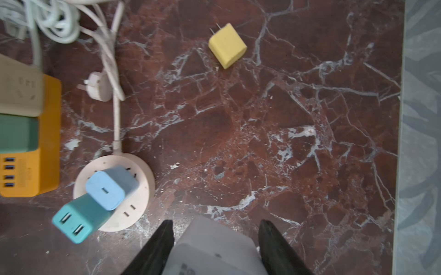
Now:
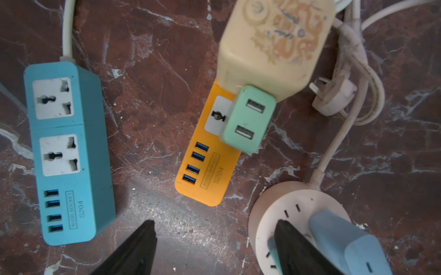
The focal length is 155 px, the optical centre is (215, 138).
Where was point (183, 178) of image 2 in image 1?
[6, 186]
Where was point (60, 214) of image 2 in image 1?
out of view
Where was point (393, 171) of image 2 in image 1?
[183, 118]
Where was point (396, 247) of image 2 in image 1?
[205, 169]
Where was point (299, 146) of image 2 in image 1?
[106, 128]
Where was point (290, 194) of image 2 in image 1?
[88, 165]
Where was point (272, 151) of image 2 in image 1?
[88, 140]
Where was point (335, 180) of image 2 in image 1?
[143, 141]
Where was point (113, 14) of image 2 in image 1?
out of view
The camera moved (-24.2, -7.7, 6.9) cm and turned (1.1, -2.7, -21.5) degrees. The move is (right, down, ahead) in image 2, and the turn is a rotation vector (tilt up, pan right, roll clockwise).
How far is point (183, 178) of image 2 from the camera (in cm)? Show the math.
Same point in image 1: (6, 186)
Lens distortion: small
With the camera's turn undone = (6, 186) rotated by (-1.1, 2.7, 21.5) degrees = (22, 112)
Parallax in x = 22 − 183 = -161 px
Pixels from centre = 22 − 215 = -193 px
Depth = (focal length × move right − pixels from centre × move ahead) ÷ parallax = (155 × (-24.2) − (-193) × 6.9) ÷ (-161) = (-3751 − (-1331.7)) ÷ (-161) = -2419.3 ÷ (-161) = 15.0 cm
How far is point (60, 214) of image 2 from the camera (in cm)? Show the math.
Same point in image 1: out of view, so can't triangulate
Depth by eye ≈ 14.6 cm
